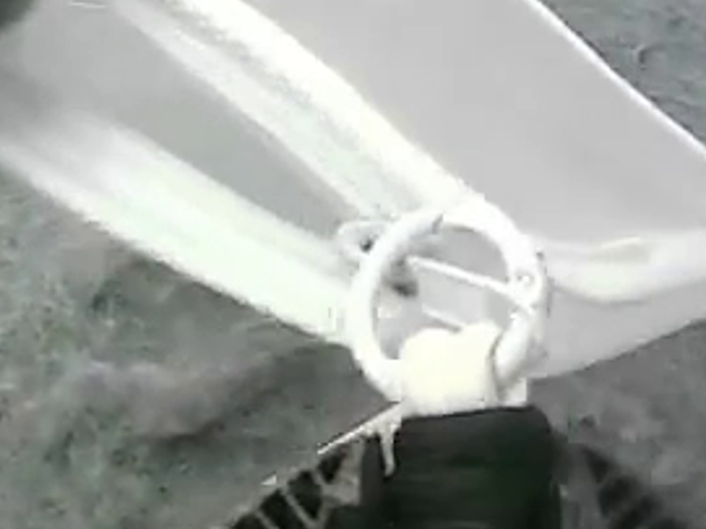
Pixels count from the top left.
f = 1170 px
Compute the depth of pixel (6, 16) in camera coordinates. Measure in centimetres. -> ~16.7 centimetres.
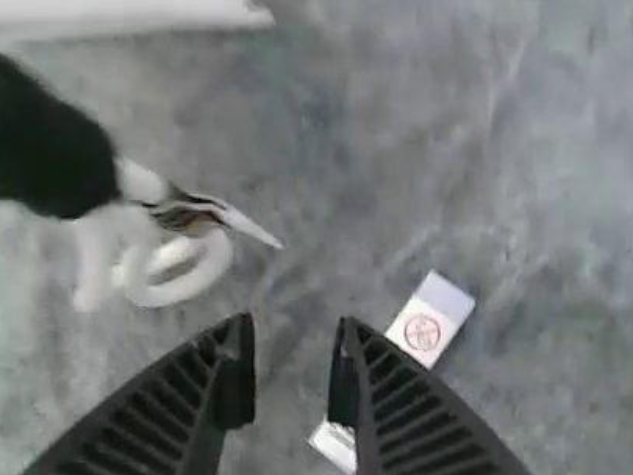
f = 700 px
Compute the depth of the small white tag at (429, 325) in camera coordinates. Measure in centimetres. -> ~20.3 centimetres.
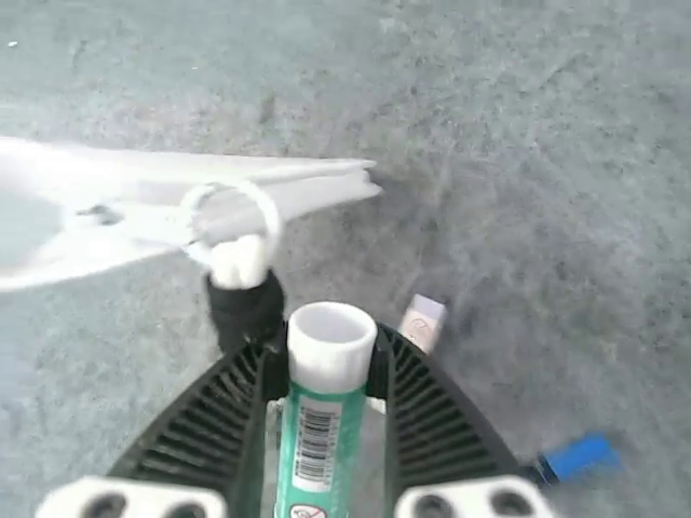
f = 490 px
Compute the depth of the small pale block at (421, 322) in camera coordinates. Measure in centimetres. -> ~24.8 centimetres.
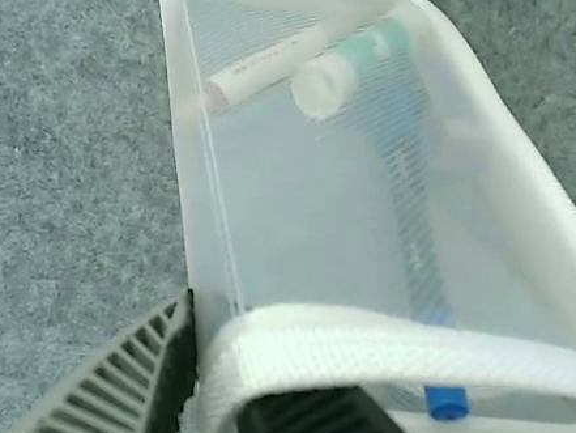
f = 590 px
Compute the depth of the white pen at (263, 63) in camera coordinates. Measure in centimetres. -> ~25.5 centimetres.
